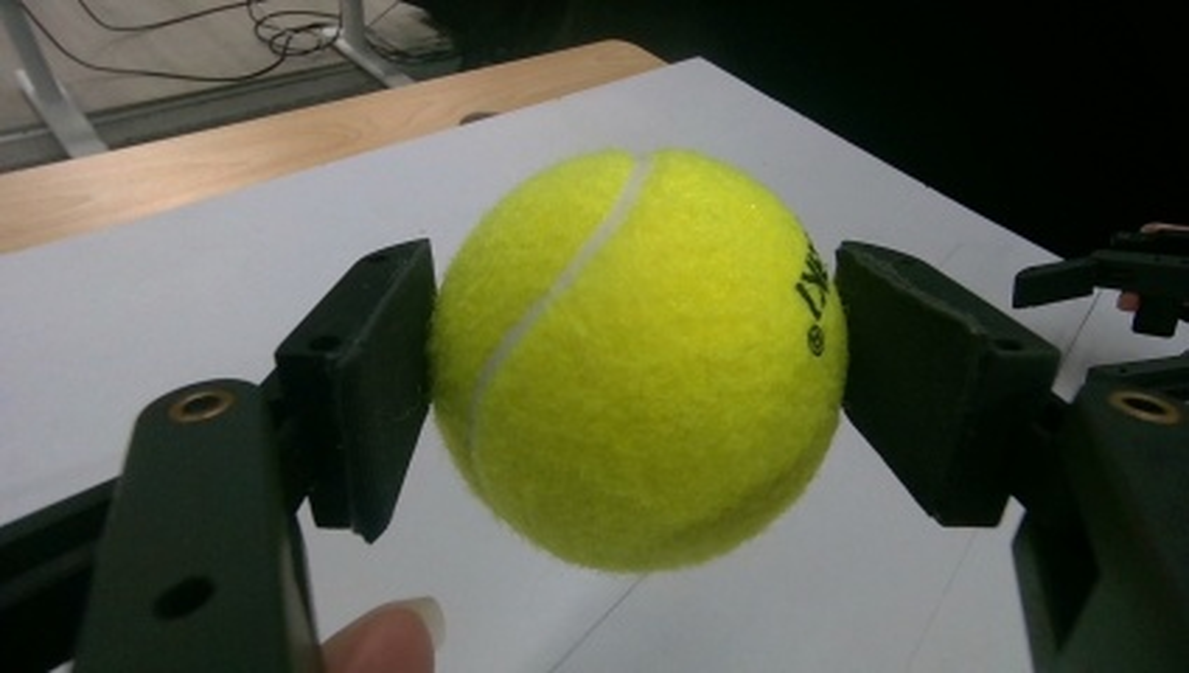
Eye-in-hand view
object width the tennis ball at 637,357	2.6in
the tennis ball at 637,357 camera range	3.2in
